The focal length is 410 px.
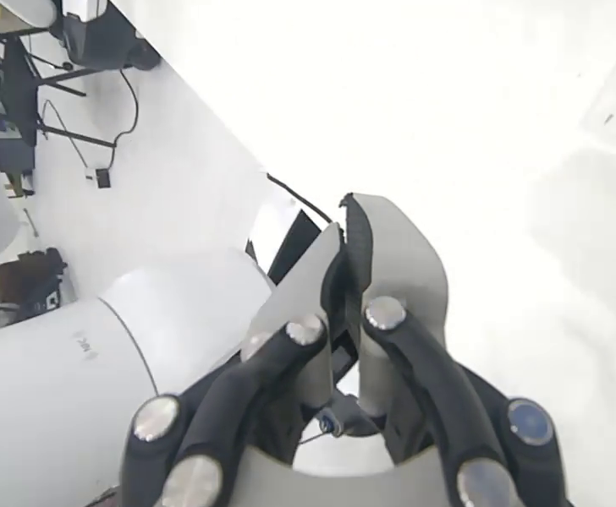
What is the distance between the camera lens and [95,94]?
2529 millimetres

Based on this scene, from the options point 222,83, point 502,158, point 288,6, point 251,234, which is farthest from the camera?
point 251,234

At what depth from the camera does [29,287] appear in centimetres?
394.5

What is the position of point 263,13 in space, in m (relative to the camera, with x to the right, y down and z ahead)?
(-0.035, -0.210, 0.321)

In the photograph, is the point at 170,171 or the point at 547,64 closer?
the point at 547,64

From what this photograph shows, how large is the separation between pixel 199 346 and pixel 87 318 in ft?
0.41

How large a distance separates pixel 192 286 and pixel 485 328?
373 millimetres

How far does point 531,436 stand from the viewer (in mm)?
64

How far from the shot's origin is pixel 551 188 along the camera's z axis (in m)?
0.19

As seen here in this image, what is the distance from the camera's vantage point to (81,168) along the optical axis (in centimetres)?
309.0

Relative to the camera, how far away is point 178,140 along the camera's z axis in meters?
1.92

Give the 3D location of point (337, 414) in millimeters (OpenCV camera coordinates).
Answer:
(77, 359, 884)

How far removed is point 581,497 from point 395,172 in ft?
0.75

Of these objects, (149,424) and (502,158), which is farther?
(502,158)

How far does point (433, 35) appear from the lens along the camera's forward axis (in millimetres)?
217

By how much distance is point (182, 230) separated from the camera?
6.968ft

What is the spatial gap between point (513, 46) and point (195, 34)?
0.33 meters

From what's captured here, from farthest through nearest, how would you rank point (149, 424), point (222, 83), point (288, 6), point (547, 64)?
point (222, 83) > point (288, 6) > point (547, 64) > point (149, 424)

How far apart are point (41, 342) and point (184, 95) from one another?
1610 mm

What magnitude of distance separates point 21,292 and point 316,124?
450.2 centimetres

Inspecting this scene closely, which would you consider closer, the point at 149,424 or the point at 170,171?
the point at 149,424

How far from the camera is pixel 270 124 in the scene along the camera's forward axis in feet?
1.13

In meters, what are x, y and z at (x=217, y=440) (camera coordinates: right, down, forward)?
(-0.015, 0.032, 0.070)
